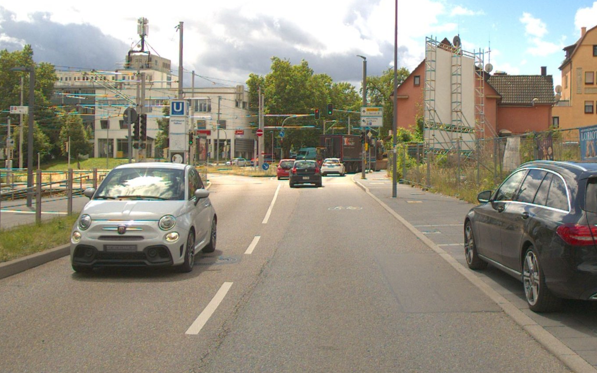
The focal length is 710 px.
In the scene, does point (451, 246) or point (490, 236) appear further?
point (451, 246)

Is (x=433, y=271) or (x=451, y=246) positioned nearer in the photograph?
(x=433, y=271)

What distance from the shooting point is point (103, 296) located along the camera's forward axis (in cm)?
859

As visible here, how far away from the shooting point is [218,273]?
1022 cm

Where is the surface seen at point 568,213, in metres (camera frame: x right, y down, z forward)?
(2.49, 0.24, 6.44)

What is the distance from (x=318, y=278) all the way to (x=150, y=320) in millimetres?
2953

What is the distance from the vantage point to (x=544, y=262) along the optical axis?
6.74 m

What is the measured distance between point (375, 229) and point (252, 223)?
4023mm

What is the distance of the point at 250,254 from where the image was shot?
40.4 ft

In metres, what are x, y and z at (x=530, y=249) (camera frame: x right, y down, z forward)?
(2.42, 0.63, 7.31)

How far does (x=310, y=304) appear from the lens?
7809 millimetres

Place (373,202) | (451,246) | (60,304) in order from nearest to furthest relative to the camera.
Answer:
(60,304)
(451,246)
(373,202)

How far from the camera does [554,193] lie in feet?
23.1

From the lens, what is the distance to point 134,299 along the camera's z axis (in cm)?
818

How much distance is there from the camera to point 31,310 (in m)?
7.58

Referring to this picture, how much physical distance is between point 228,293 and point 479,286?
3.01m

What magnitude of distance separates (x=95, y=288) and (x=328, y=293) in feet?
9.56

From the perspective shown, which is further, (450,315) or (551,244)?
(450,315)

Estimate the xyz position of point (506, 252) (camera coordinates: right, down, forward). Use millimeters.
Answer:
(2432, 736, 8233)

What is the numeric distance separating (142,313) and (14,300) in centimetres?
185

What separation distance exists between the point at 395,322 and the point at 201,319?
191 centimetres

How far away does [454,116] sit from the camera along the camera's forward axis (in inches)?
1595

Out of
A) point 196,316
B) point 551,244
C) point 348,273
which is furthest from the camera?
point 348,273
